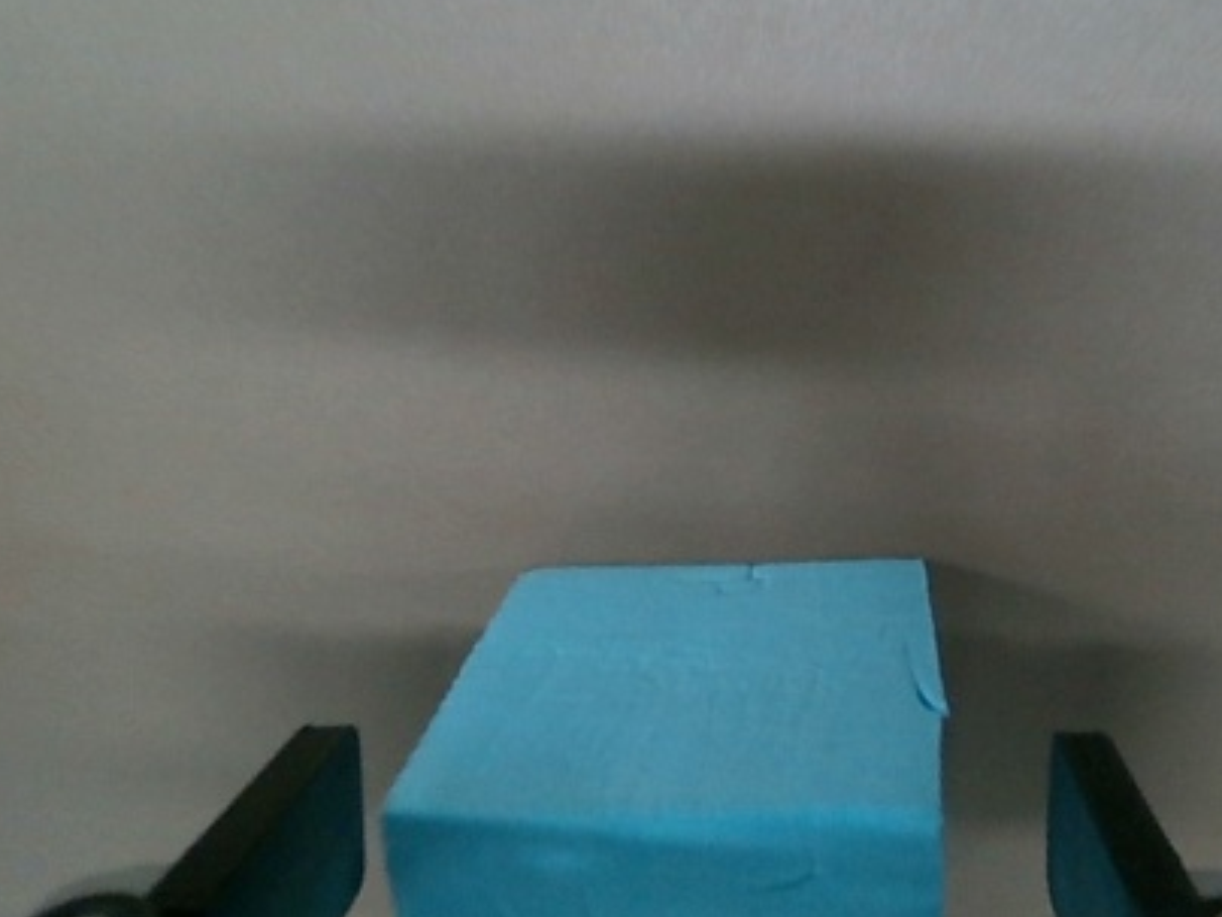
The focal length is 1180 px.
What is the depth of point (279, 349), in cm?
17.3
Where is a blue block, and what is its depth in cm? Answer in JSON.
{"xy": [663, 815], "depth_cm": 12.5}
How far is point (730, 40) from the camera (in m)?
0.159
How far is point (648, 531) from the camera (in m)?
0.177
